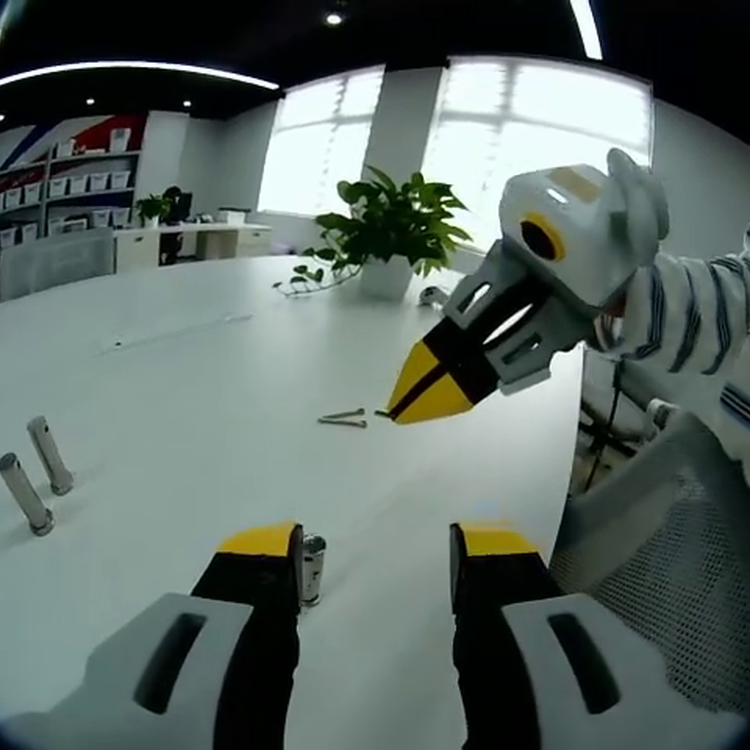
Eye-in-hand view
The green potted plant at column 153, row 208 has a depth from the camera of 230 centimeters.
